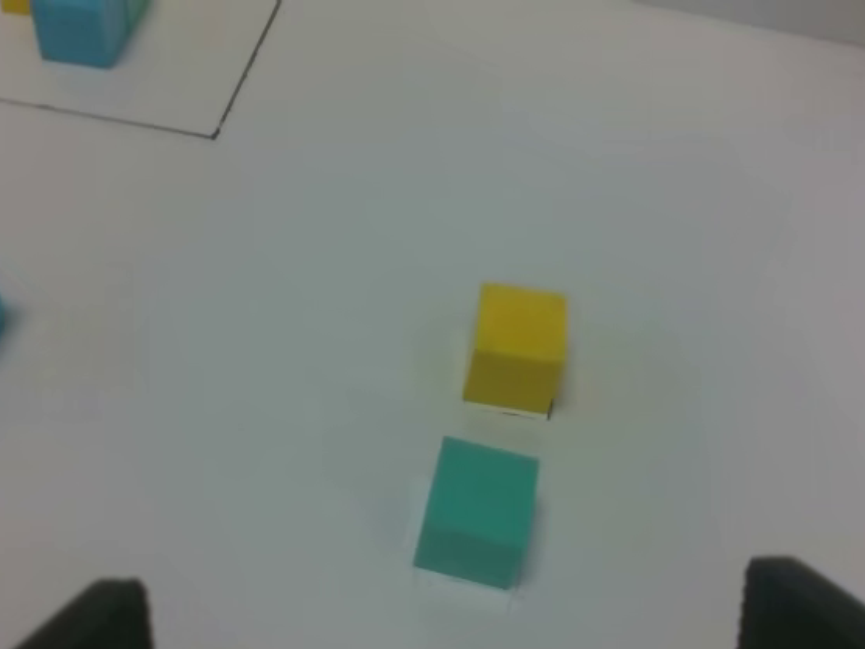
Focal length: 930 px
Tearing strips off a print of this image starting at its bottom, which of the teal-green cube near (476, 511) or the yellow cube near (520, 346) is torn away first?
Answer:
the teal-green cube
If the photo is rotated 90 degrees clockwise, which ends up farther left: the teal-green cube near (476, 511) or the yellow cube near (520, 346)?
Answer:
the teal-green cube
